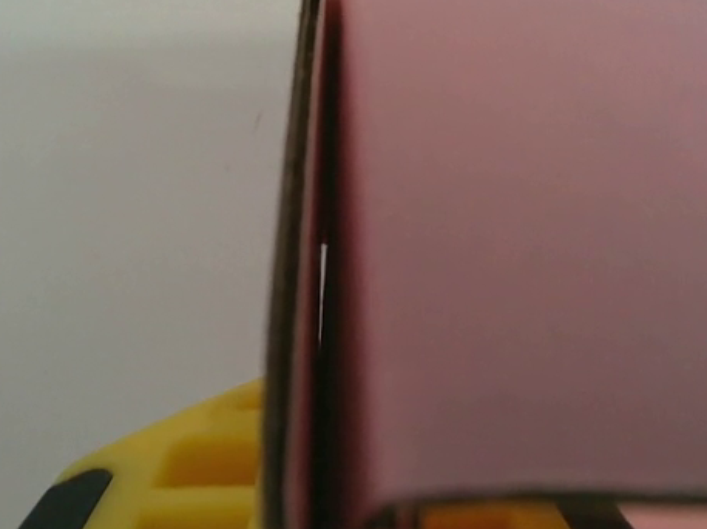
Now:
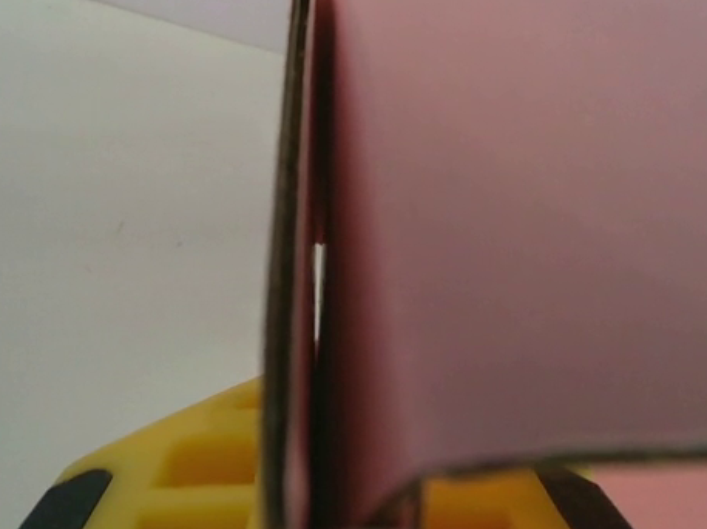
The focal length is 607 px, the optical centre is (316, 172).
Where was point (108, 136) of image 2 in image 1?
[237, 23]
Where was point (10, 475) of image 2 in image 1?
[182, 390]
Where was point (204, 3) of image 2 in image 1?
out of view
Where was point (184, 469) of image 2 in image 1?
on the gripper
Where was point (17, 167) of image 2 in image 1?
[146, 71]
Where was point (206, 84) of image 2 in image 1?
out of view
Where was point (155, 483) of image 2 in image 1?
on the gripper
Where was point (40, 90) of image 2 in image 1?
out of view
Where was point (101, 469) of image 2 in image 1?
on the gripper
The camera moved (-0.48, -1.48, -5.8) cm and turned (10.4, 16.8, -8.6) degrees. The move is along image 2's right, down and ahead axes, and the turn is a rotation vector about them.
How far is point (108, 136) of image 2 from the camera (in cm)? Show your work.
In image 1: (237, 23)
Lens distortion: small
Without the rotation = (237, 23) rotated by (-10.4, -16.8, 8.6) degrees = (66, 105)
Disparity in x = 66 - 108 = -42 px
Pixels from centre = 66 - 316 = -250 px
Depth = (focal length * move right - pixels from centre * move ahead) / disparity = (607 * (-0.48) - (-250) * (-5.8)) / (-42) = (-291.36 - 1450) / (-42) = -1741.36 / (-42) = 41.5 cm
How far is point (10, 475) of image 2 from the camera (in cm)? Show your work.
In image 1: (182, 390)
Lens distortion: small
Without the rotation = (182, 390) rotated by (-10.4, -16.8, 8.6) degrees = (-98, 522)
Disparity in x = -98 - 10 = -108 px
Pixels from centre = -98 - 316 = -414 px
Depth = (focal length * move right - pixels from centre * move ahead) / disparity = (607 * (-0.48) - (-414) * (-5.8)) / (-108) = (-291.36 - 2401.2) / (-108) = -2692.56 / (-108) = 24.9 cm
